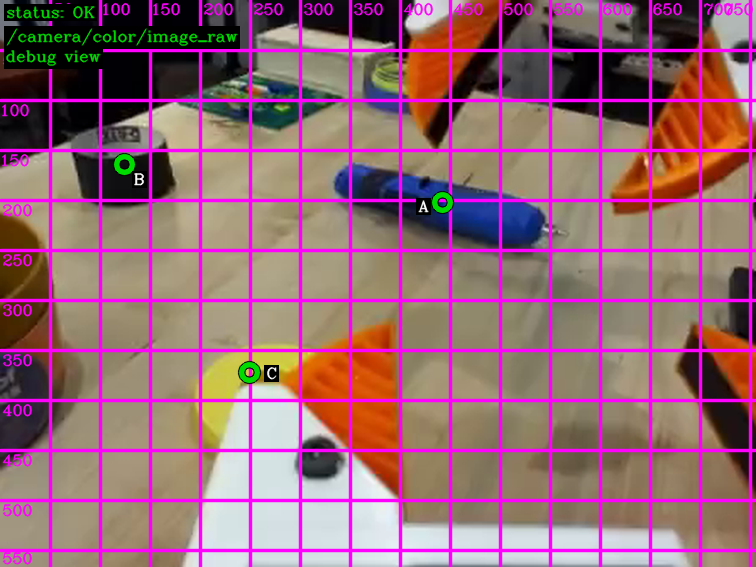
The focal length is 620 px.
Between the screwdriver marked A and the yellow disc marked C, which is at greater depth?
screwdriver
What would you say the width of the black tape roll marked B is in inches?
3.2
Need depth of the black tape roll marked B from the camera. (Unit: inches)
22.1
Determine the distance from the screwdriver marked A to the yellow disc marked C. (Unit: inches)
10.3
